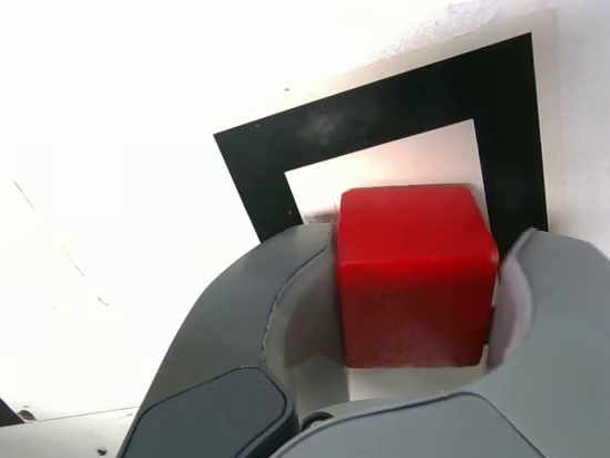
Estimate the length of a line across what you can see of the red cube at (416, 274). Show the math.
Real size: about 5.6 cm
Edge pixels: (416, 185), (416, 367)
Size in pixels = 367 - 185 = 182 px
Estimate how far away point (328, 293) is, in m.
0.111
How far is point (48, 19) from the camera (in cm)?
12.7
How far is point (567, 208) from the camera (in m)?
0.141
